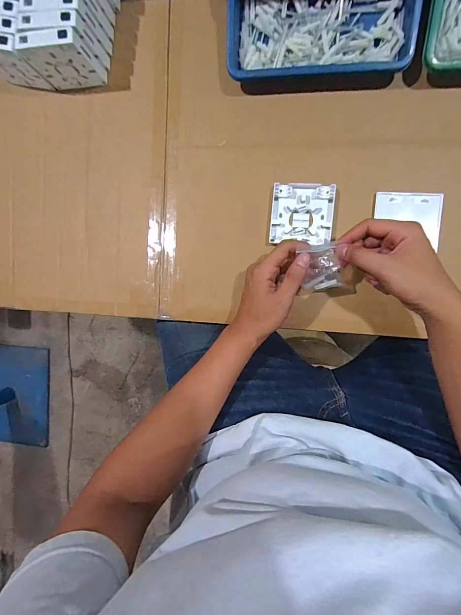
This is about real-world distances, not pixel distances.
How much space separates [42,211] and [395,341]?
0.611m

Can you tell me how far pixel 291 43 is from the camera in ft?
1.363

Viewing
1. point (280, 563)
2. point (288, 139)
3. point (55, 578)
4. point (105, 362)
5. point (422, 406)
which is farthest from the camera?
point (105, 362)

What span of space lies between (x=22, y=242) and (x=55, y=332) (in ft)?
3.077

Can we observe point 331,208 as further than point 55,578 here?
Yes

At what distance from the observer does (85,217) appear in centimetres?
50.7

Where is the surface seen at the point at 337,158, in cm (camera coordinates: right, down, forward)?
(15.5, -21.5, 44.3)

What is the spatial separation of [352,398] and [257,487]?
177 mm

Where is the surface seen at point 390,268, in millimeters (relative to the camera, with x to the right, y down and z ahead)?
(175, -42, 334)

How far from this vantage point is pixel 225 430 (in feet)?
1.323

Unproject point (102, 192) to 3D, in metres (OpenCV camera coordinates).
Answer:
(-0.209, -0.188, 0.501)

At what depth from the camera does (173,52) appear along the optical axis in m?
0.467

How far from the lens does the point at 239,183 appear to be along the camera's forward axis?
0.459 meters

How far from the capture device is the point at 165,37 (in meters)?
0.467

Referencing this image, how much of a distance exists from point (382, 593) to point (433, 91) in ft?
1.737

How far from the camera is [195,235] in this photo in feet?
1.565

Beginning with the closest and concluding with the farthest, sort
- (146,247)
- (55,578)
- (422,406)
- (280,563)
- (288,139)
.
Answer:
(280,563), (55,578), (422,406), (288,139), (146,247)

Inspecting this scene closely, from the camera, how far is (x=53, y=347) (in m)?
1.343

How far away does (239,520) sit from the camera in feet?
0.851

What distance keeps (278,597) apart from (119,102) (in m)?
0.620

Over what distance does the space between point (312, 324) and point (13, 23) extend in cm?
58.4

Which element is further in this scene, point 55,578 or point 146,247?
point 146,247

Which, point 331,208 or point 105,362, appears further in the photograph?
point 105,362
